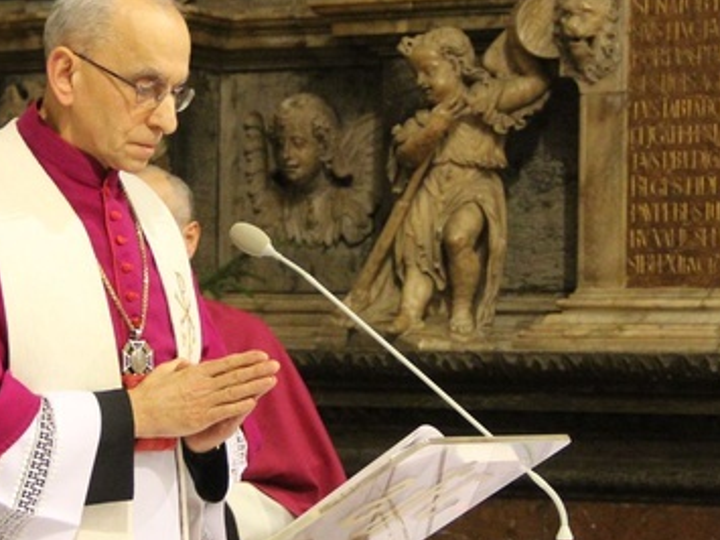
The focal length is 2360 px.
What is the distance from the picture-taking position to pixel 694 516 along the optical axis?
24.8ft

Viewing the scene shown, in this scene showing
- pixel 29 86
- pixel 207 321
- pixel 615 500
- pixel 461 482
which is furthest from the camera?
pixel 29 86

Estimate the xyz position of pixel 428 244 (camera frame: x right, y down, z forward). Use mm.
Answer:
(238, -87, 8152)

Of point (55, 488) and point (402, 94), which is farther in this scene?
point (402, 94)

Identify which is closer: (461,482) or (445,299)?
(461,482)

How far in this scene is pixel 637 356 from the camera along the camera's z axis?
24.6ft

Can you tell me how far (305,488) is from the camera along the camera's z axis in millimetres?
5975

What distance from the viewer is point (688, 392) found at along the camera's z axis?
24.8 ft

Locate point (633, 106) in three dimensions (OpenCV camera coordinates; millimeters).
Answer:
(930, -554, 8037)

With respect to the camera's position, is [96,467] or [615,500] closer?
[96,467]

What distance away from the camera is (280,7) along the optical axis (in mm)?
9070

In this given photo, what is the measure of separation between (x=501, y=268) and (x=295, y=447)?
7.78ft

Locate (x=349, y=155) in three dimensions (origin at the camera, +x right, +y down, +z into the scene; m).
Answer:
(-0.04, -0.43, 8.88)

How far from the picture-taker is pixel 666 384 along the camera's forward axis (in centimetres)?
755

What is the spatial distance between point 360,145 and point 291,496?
3123 mm

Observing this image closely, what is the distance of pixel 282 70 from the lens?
9138 millimetres

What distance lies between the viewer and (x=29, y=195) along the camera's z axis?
4523 millimetres

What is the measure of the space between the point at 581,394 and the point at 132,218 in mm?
3269

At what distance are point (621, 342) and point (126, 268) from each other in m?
3.47

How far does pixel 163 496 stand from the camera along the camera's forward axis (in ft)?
14.6

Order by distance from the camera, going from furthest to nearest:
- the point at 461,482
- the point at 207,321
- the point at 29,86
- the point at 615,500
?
1. the point at 29,86
2. the point at 615,500
3. the point at 207,321
4. the point at 461,482

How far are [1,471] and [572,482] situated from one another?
3892 mm

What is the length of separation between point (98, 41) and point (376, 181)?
176 inches
